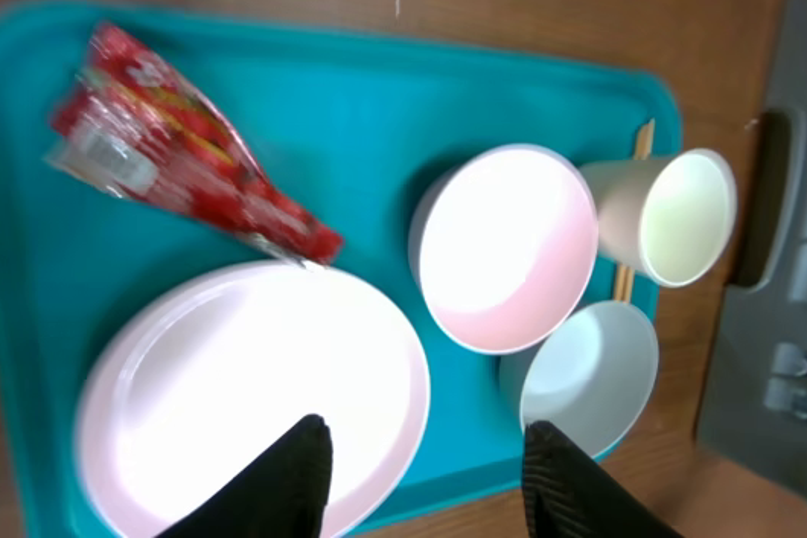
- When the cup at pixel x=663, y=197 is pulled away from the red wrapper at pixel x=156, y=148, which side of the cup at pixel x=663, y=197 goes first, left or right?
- right
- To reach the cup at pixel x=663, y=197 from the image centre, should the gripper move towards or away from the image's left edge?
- away from
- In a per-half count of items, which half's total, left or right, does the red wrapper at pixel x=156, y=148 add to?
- left
